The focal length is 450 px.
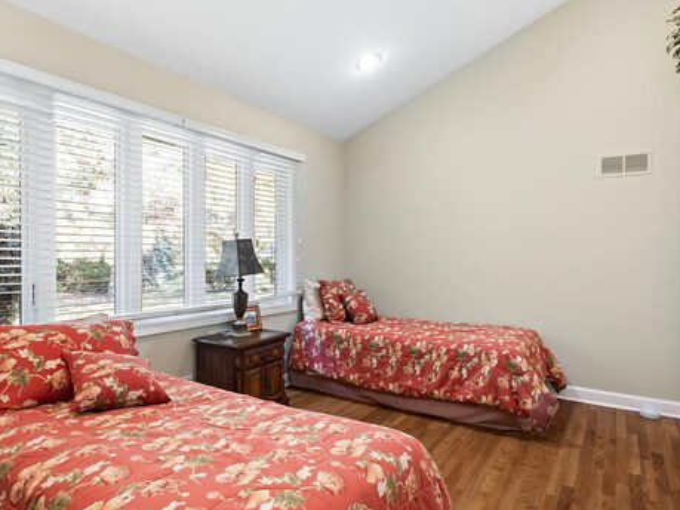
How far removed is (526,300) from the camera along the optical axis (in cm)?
407

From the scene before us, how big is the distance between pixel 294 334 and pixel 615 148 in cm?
304

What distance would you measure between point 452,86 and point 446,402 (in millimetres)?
2918

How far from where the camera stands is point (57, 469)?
124 centimetres

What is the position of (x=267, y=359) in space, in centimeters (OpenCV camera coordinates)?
(-54, 77, 325)

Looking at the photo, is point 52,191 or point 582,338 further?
point 582,338

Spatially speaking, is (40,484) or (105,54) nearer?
(40,484)

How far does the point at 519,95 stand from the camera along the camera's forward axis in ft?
13.6

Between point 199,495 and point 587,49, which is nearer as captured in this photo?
point 199,495

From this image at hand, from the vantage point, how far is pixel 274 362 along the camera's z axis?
10.9 feet

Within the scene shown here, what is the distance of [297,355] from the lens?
4.03 metres

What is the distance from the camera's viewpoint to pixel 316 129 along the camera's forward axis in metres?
4.56

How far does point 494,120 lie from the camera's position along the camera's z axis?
4248 mm

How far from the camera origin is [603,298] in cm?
378

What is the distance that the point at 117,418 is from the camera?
1671mm

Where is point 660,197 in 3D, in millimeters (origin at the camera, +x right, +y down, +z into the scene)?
(2398, -425, 3602)

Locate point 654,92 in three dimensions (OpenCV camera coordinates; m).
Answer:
(2.36, -1.22, 3.63)

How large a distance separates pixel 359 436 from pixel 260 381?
1741mm

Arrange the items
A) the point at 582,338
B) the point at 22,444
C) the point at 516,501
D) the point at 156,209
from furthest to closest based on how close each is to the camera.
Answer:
the point at 582,338, the point at 156,209, the point at 516,501, the point at 22,444

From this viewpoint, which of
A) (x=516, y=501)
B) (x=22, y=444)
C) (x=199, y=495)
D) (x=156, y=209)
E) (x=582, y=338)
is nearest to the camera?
(x=199, y=495)

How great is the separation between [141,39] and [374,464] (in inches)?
106

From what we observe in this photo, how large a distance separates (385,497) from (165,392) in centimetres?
112

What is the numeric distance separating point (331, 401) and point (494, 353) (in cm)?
139
